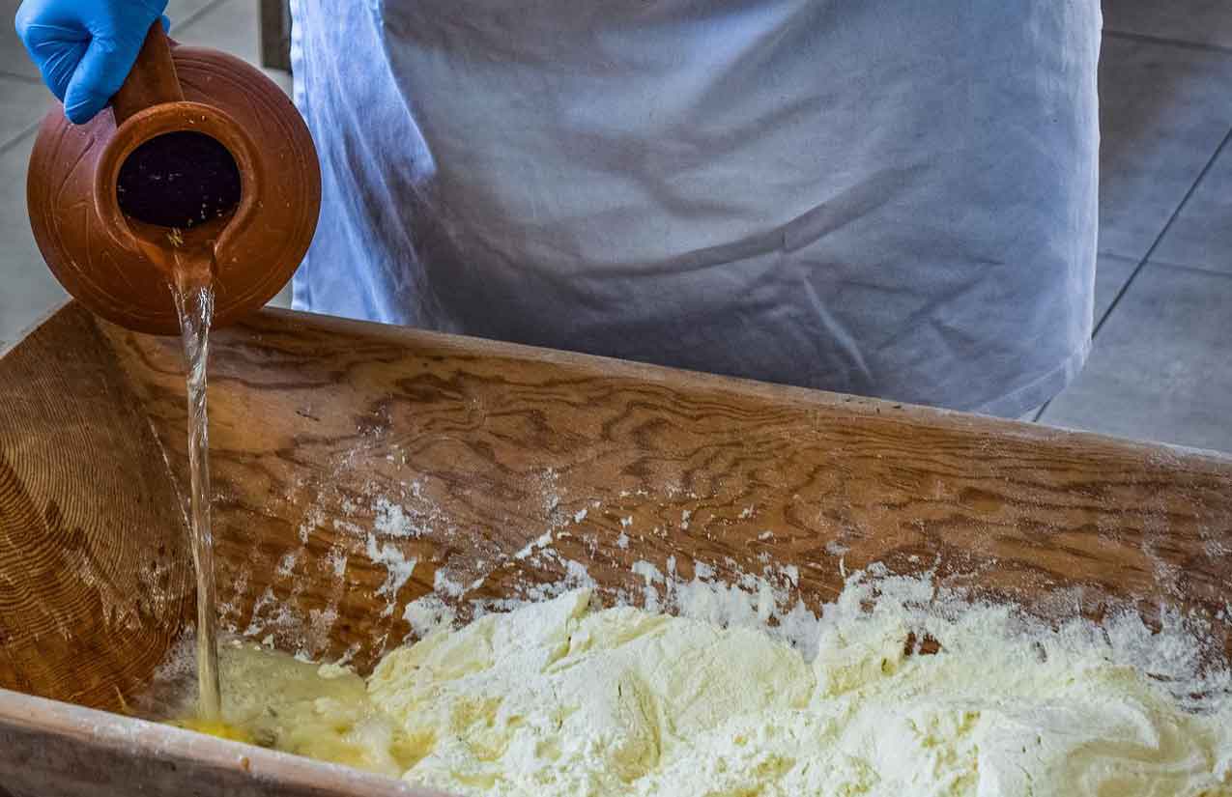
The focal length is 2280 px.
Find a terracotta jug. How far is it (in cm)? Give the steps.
Pixel: (168, 176)
Edges: (44, 255), (303, 122)
Apparent span = sqrt((303 - 44)^2 + (255 - 122)^2) = 291 px
Actual span ≈ 17.1 cm
Distance = focal length * actual span / apparent span = 2280 * 17.1 / 291 = 134.0 cm
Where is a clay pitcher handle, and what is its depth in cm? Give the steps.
Pixel: (148, 77)
Edges: (119, 126), (165, 32)
Apparent span = sqrt((165 - 119)^2 + (126 - 32)^2) = 105 px
Actual span ≈ 6.0 cm
Distance = focal length * actual span / apparent span = 2280 * 6.0 / 105 = 130.3 cm
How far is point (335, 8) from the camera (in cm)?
147.1
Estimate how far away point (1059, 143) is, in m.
1.416
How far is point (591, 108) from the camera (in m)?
1.382
